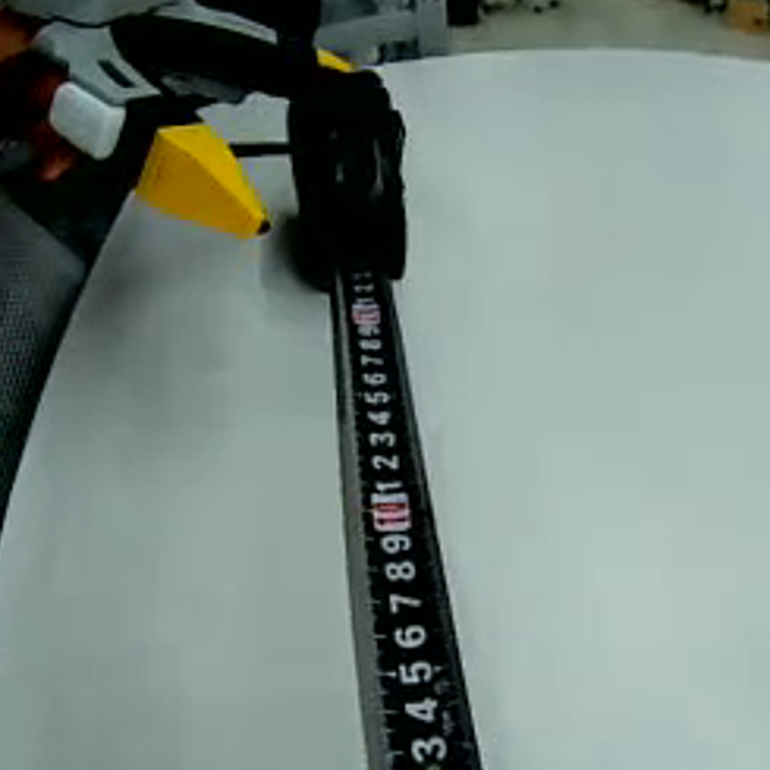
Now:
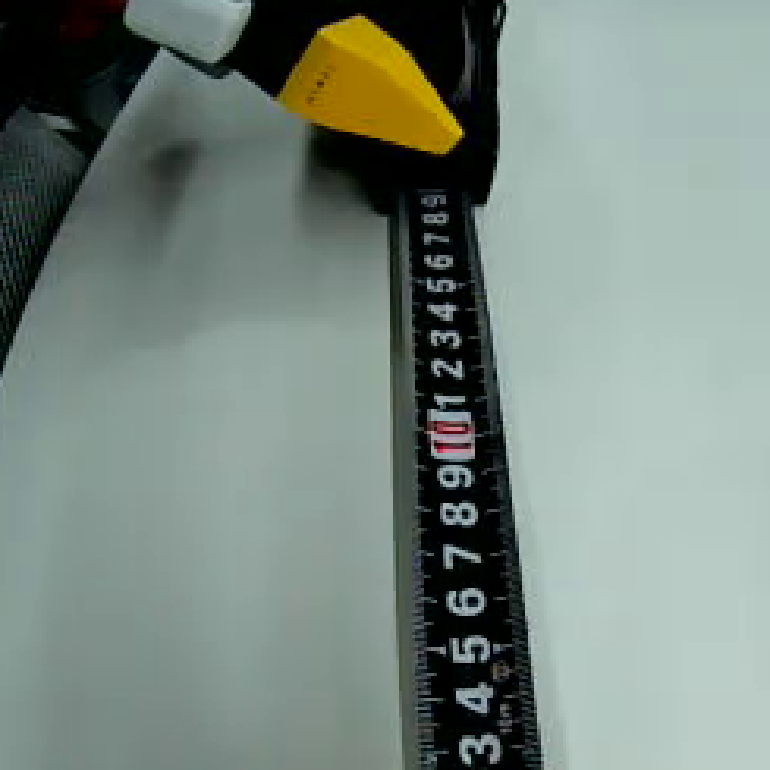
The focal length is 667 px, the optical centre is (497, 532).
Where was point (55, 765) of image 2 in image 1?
[76, 702]
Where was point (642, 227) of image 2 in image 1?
[531, 280]
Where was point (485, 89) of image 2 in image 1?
[394, 191]
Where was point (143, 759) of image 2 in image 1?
[154, 683]
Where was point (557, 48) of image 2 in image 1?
[463, 157]
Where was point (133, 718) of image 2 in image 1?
[147, 653]
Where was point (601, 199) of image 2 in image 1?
[499, 264]
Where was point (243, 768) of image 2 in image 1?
[238, 677]
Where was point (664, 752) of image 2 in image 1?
[575, 630]
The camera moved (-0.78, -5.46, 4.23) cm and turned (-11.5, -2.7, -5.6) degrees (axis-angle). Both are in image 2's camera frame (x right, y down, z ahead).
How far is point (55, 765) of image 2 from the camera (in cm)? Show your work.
Same point in image 1: (76, 702)
Lens distortion: too large to triangulate
Depth: about 13.4 cm
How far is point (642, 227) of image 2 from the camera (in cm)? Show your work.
Same point in image 1: (531, 280)
Lens distortion: too large to triangulate
Depth: about 19.2 cm
